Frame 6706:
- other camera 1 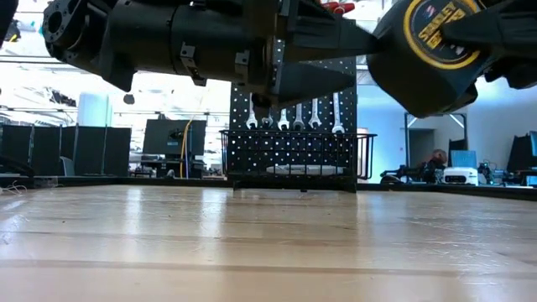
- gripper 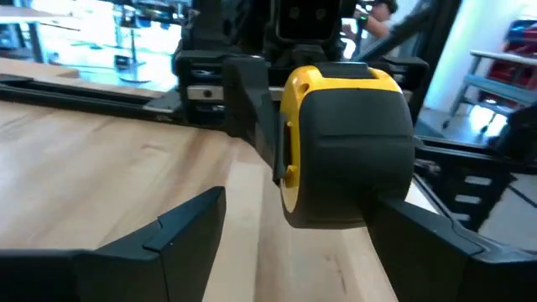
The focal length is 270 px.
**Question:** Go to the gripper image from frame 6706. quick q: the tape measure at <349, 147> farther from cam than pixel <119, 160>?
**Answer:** no

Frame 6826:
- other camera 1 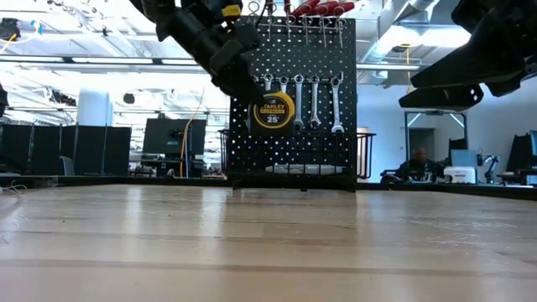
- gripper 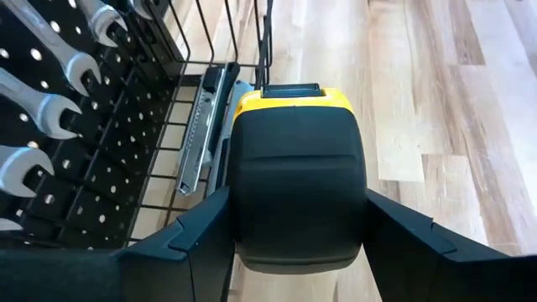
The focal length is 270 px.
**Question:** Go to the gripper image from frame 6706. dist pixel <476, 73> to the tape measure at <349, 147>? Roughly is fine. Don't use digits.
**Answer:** four hundred twenty-four centimetres

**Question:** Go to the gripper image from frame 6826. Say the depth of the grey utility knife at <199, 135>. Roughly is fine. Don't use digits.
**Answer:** twenty-seven centimetres

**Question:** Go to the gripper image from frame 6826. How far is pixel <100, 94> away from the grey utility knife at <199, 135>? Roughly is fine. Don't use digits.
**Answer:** nine centimetres

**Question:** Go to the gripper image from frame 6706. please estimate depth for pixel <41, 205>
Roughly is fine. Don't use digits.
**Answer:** twenty-six centimetres

